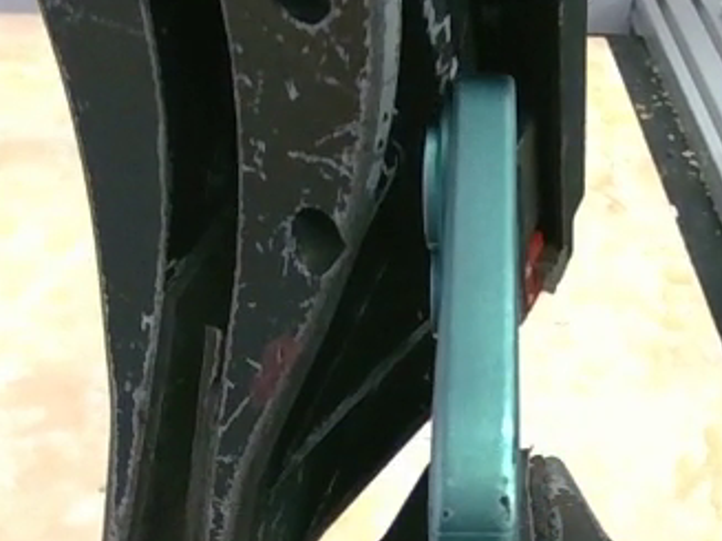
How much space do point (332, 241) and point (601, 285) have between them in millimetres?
408

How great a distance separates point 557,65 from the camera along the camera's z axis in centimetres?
13.7

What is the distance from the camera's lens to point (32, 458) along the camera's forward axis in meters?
0.43

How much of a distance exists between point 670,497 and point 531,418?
7.5 cm

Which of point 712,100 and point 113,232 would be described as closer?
point 113,232

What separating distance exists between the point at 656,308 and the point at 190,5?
0.42 metres

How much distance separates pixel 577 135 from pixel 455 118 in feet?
0.17

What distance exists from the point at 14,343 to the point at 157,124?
14.74 inches

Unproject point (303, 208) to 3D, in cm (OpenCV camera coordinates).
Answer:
(-0.7, -0.8, 12.6)

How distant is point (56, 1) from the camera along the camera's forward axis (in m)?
0.13

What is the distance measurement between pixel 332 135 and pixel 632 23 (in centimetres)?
70.0

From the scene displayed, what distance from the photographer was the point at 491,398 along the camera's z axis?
8.5cm

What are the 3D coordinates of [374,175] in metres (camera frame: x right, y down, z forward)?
(0.002, -0.012, 0.121)

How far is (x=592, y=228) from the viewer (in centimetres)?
54.7

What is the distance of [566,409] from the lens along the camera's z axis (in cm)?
45.4

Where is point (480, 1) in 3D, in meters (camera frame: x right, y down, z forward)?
(0.017, -0.037, 0.133)

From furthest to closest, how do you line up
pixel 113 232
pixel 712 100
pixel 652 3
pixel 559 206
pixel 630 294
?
pixel 652 3
pixel 712 100
pixel 630 294
pixel 559 206
pixel 113 232

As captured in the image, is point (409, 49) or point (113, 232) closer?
point (409, 49)

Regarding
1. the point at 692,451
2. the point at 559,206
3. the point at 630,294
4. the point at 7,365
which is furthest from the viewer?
the point at 630,294

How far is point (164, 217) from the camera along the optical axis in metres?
0.14

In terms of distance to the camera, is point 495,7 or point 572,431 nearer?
point 495,7

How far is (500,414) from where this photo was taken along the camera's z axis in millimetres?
84

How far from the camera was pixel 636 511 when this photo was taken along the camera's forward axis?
412 mm
